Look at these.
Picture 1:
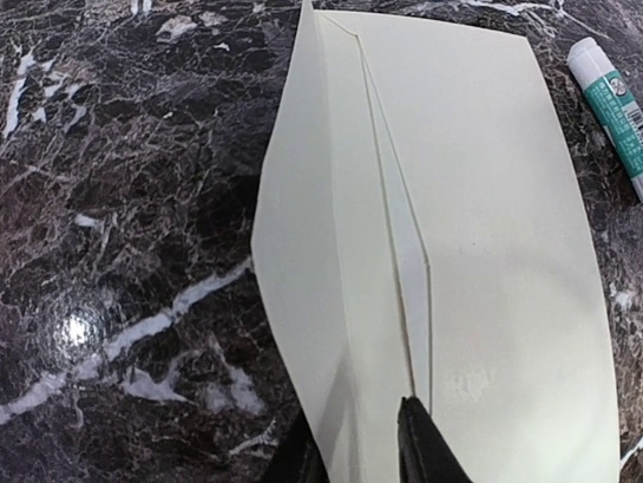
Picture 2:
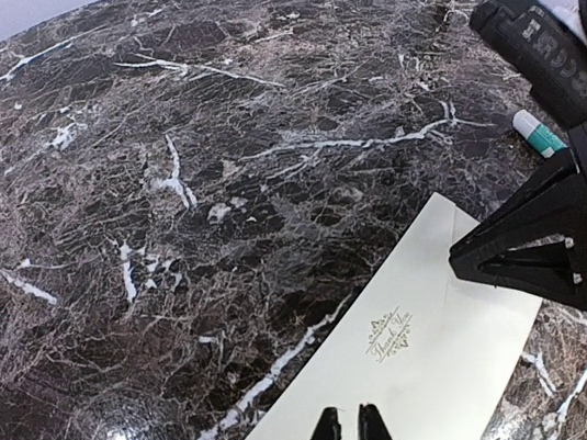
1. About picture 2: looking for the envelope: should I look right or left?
Right.
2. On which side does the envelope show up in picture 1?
Right.
